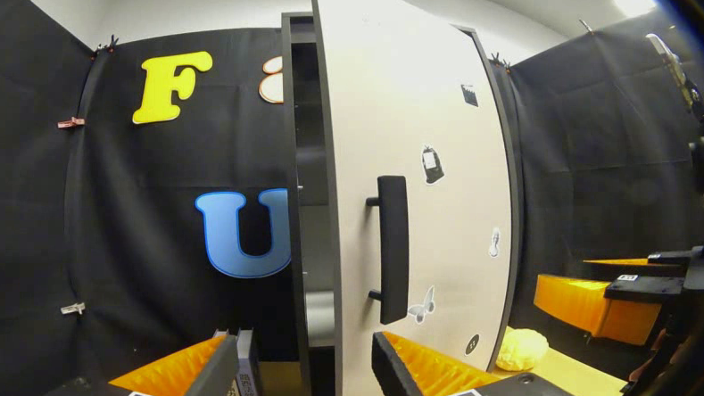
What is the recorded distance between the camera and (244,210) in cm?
81.9

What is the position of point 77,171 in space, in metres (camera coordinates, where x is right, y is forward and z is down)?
(-0.913, 0.637, -0.112)

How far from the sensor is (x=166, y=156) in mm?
758

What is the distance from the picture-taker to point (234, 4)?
0.849 metres

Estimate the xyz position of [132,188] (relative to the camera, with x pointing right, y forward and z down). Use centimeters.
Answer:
(-68.9, 72.4, -3.9)

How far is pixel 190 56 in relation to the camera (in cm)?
78.6

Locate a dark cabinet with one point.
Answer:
(294, 172)

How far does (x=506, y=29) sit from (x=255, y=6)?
1327 mm

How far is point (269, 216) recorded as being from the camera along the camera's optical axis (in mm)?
836

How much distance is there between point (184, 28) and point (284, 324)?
129.3 cm

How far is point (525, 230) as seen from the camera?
113.0 centimetres

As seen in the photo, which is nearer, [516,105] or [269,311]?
[269,311]

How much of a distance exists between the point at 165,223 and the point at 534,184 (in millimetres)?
1440

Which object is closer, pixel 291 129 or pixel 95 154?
pixel 291 129

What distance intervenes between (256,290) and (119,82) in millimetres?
974

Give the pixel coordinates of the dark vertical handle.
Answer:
(393, 248)

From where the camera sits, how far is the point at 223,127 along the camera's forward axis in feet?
2.673

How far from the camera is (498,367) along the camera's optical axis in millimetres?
655

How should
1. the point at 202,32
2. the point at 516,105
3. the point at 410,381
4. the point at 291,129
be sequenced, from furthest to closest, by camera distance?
the point at 516,105, the point at 202,32, the point at 291,129, the point at 410,381

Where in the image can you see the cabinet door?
(421, 217)
